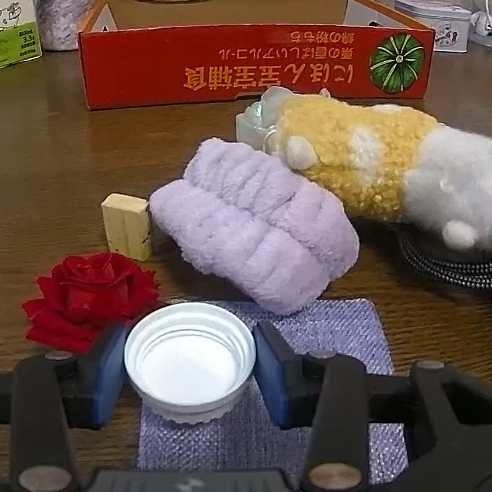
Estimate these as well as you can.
Query: To get the white bottle cap at (188, 355) to the lilac fluffy towel at (247, 220), which way does it have to go in the frame: down or up?
(A) down
(B) up
Result: (B)
Query: The gripper's maximum opening is 4 centimetres. Is the lilac fluffy towel at (247, 220) too wide to go between the fingers?
(A) Yes
(B) No
Result: (A)
